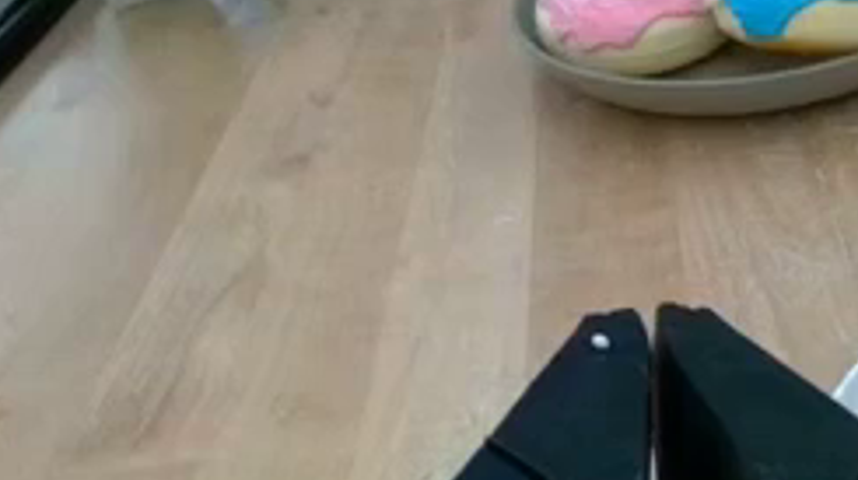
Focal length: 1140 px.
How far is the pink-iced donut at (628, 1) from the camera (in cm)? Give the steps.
Actual size ≈ 7.0 cm
Edge pixels: (537, 5), (712, 5)
Size in the image = 712 - 537 = 175 px
Depth = focal length · actual size / size in the image = 1140 · 7.0 / 175 = 45.6 cm
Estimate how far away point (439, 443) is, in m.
0.304
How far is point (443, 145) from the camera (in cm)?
43.7
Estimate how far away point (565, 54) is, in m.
0.432
